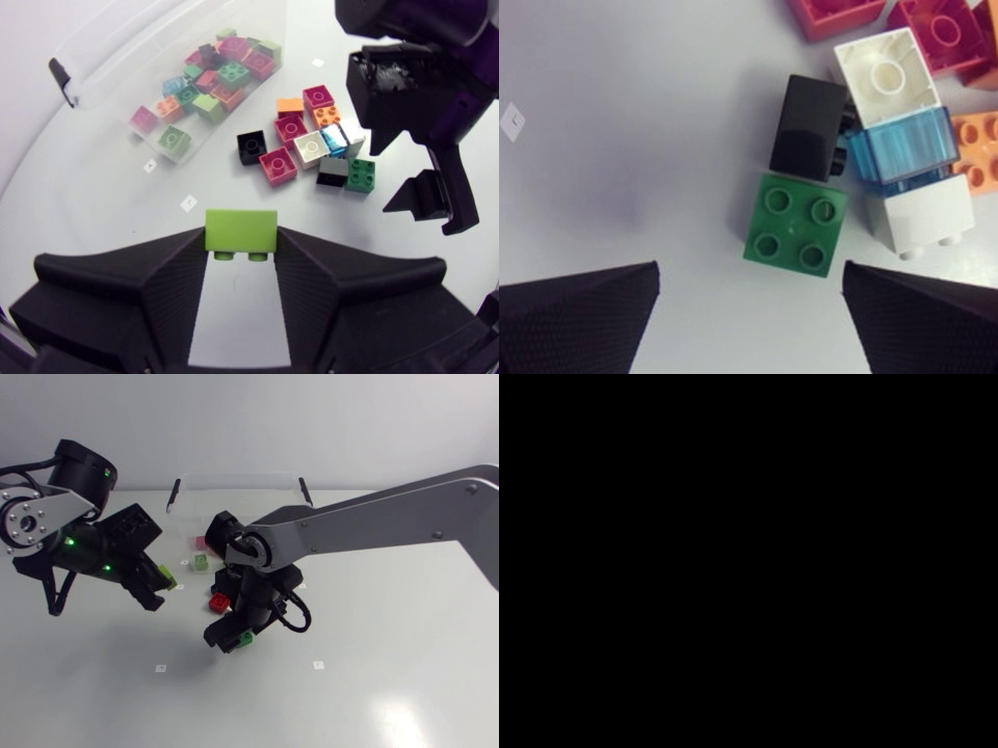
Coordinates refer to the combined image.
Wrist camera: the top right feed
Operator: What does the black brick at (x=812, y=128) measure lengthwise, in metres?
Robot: approximately 0.031 metres
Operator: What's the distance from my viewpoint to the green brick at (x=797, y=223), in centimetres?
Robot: approximately 12.0 centimetres
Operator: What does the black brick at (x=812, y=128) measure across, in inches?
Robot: approximately 0.7 inches
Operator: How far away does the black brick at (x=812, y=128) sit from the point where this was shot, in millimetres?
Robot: approximately 107 millimetres
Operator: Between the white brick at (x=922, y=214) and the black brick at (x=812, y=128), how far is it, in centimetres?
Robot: approximately 4.6 centimetres
